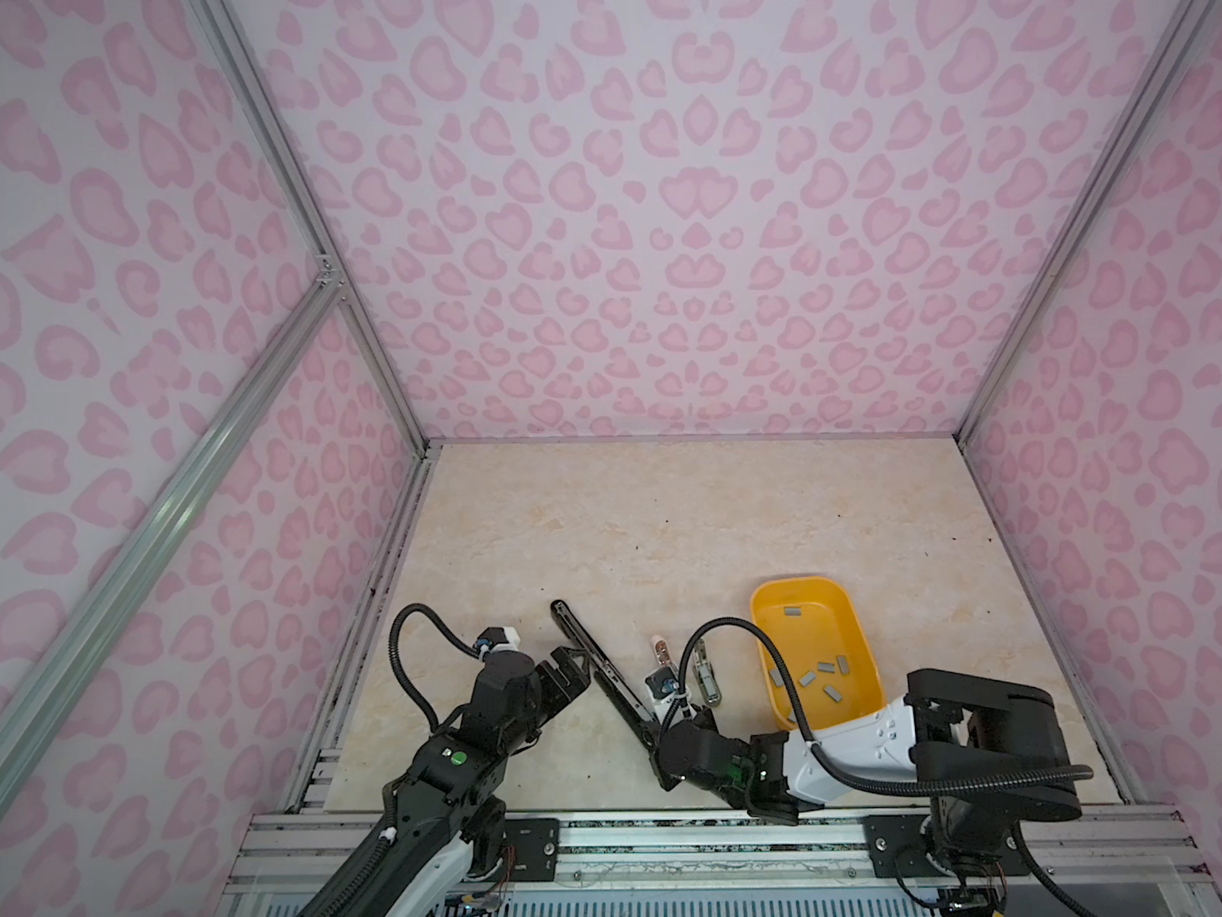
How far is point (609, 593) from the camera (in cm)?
100.7
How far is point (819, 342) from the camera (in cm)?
109.3
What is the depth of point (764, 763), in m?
0.633
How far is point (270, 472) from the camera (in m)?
0.827
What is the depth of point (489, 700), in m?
0.630
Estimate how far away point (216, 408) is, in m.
0.726
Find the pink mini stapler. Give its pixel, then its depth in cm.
(658, 643), 86.9 cm
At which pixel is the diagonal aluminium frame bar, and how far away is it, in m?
(220, 438), 0.692 m
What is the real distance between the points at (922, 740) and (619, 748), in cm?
48.4
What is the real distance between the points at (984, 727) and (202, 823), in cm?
88.7
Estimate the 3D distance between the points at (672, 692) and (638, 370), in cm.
64.9
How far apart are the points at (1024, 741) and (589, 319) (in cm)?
89.4
